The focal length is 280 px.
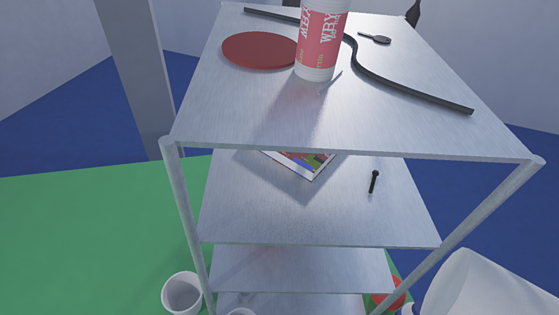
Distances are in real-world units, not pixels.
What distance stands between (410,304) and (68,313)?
0.67 meters

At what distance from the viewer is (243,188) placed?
0.39m

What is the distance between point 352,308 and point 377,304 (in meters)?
0.05

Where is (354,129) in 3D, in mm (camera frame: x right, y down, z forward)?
(67, -25, 248)

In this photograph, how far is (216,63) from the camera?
0.31m

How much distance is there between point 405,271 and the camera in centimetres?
163.0

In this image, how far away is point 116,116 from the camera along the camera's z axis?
239.7 centimetres

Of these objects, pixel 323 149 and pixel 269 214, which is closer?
pixel 323 149

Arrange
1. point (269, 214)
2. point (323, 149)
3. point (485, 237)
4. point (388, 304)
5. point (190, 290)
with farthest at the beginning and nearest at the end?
point (485, 237) → point (190, 290) → point (388, 304) → point (269, 214) → point (323, 149)

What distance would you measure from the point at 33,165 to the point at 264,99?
239.5 centimetres

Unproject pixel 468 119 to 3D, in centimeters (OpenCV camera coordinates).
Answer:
(18.8, -3.8, 27.6)

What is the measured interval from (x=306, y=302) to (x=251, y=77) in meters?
0.50

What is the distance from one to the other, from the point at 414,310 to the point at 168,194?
634 millimetres

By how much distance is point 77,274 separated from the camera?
59.8 cm

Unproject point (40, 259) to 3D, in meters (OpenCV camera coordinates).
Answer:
(-0.528, 0.224, 0.614)

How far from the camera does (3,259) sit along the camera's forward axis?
0.61 metres

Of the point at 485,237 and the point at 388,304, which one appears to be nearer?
the point at 388,304

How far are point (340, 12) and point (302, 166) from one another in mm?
208

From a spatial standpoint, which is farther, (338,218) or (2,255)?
(2,255)

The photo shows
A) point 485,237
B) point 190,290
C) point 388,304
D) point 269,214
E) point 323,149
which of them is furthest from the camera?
point 485,237

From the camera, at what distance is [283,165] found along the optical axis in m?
0.43

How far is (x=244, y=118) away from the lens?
0.806ft

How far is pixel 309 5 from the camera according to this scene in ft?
0.84
